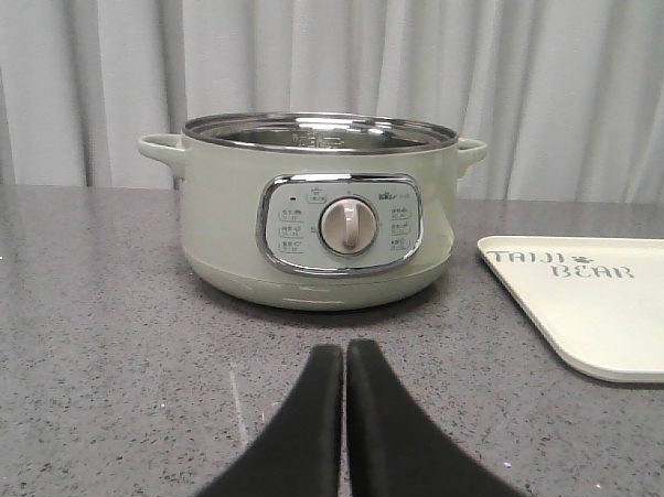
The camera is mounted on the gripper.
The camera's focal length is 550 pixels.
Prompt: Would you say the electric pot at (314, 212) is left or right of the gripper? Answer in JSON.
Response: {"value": "left"}

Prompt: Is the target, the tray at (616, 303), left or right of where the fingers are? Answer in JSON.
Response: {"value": "right"}

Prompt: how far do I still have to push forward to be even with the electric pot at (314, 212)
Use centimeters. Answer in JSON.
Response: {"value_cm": 25.4}

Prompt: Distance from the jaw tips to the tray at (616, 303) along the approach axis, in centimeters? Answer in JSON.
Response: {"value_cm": 30.9}

